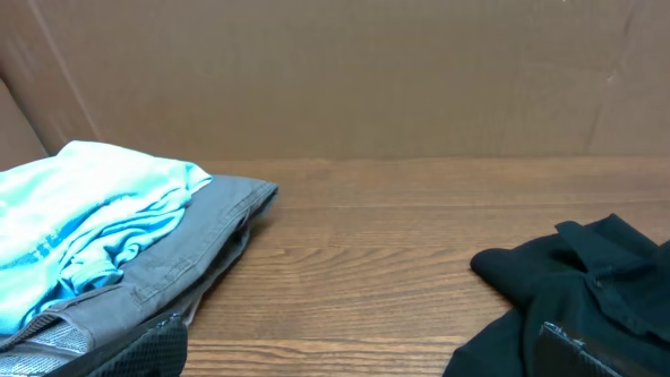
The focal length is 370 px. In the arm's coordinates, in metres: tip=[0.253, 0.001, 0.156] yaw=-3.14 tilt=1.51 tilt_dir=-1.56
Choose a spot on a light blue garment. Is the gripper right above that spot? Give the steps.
Light blue garment: pixel (94, 202)
Going straight down, the gripper lands: below the image
Gap right in the image ≈ -0.229 m
Gap up in the image ≈ 0.199 m
Image right, in the arm's axes = (cos(yaw), sin(yaw)) = (cos(-3.14), sin(-3.14)) = (-1.000, -0.002)
Image up, in the arm's axes = (-sin(yaw), cos(yaw)) = (0.002, -1.000)
Move = gap right × image right + gap up × image up = -0.229 × (-1.000, -0.002) + 0.199 × (0.002, -1.000) = (0.229, -0.199) m
Target = tip + move = (0.253, 0.001) + (0.229, -0.199) = (0.482, -0.198) m
Length of the move = √(0.229² + (-0.199)²) = 0.303 m
Lined up (within 0.02 m)? 0.303 ≥ 0.02, so no
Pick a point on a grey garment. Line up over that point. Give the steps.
Grey garment: pixel (177, 267)
Going straight down, the gripper lands: below the image
Gap right in the image ≈ -0.149 m
Gap up in the image ≈ 0.159 m
Image right, in the arm's axes = (cos(yaw), sin(yaw)) = (cos(-3.14), sin(-3.14)) = (-1.000, -0.002)
Image up, in the arm's axes = (-sin(yaw), cos(yaw)) = (0.002, -1.000)
Move = gap right × image right + gap up × image up = -0.149 × (-1.000, -0.002) + 0.159 × (0.002, -1.000) = (0.149, -0.159) m
Target = tip + move = (0.253, 0.001) + (0.149, -0.159) = (0.402, -0.158) m
Length of the move = √(0.149² + (-0.159)²) = 0.218 m
Already lined up (within 0.02 m)? 0.218 ≥ 0.02, so no
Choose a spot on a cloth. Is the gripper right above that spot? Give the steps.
Cloth: pixel (632, 292)
Going straight down, the gripper lands: below the image
Gap right in the image ≈ 0.232 m
Gap up in the image ≈ 0.174 m
Image right, in the arm's axes = (cos(yaw), sin(yaw)) = (cos(-3.14), sin(-3.14)) = (-1.000, -0.002)
Image up, in the arm's axes = (-sin(yaw), cos(yaw)) = (0.002, -1.000)
Move = gap right × image right + gap up × image up = 0.232 × (-1.000, -0.002) + 0.174 × (0.002, -1.000) = (-0.232, -0.174) m
Target = tip + move = (0.253, 0.001) + (-0.232, -0.174) = (0.021, -0.173) m
Length of the move = √((-0.232)² + (-0.174)²) = 0.290 m
Lined up (within 0.02 m)? 0.290 ≥ 0.02, so no
